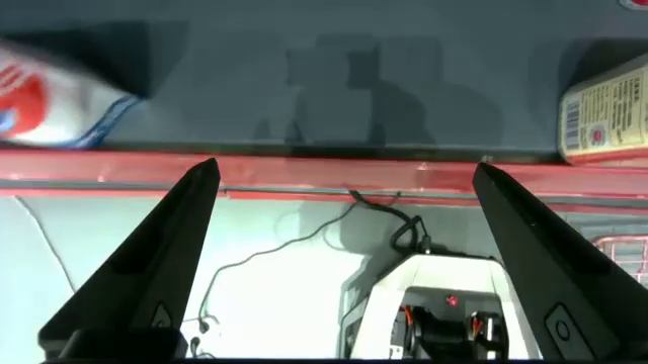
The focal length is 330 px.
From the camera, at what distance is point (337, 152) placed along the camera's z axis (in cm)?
23.4

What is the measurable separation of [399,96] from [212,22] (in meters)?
0.145

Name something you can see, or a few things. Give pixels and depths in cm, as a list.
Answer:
- tub (608,111): 18.4 cm

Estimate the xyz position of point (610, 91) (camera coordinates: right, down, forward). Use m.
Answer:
(0.157, -0.052, 0.183)

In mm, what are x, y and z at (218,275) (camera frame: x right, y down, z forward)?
(-358, 301, 1127)

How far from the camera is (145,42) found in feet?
0.798

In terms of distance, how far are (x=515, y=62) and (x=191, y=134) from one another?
0.232 metres

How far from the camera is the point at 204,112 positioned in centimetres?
23.8

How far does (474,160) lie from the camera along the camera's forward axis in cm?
23.1

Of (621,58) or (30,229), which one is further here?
(30,229)

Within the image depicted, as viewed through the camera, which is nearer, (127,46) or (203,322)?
(127,46)

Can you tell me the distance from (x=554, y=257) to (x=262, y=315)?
111.3cm

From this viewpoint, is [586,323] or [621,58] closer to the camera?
[586,323]

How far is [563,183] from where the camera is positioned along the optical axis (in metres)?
0.226

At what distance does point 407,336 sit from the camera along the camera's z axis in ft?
2.978

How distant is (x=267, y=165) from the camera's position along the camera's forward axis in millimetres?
236

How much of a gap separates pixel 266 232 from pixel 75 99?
3.070ft

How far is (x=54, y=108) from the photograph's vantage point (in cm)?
18.0
